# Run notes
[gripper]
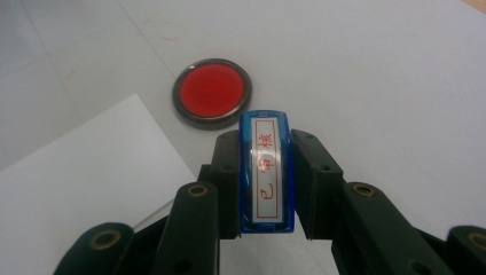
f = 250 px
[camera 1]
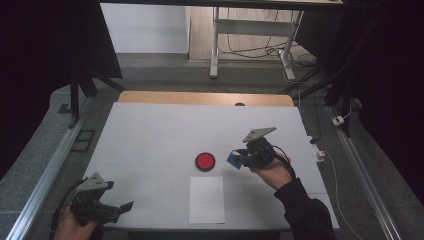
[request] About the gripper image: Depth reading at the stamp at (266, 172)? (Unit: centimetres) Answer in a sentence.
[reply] The depth of the stamp at (266, 172) is 8.6 cm.
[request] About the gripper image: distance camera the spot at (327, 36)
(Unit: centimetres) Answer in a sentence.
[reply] Measured from the camera, the spot at (327, 36) is 25.4 cm away.
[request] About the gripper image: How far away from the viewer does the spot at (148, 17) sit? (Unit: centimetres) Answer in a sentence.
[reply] The spot at (148, 17) lies at roughly 27.6 cm from the camera.
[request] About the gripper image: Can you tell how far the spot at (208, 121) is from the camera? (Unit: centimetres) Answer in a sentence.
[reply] The z-distance from the camera to the spot at (208, 121) is 20.1 cm.
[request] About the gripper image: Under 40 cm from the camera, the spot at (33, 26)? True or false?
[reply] True
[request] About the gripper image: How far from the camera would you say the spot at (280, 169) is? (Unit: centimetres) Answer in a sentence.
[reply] The camera's distance to the spot at (280, 169) comes out to 8.7 cm.
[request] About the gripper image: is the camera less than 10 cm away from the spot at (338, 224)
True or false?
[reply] True
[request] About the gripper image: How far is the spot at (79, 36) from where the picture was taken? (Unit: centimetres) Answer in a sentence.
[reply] From the look of it, the spot at (79, 36) is 26.7 cm from the camera.
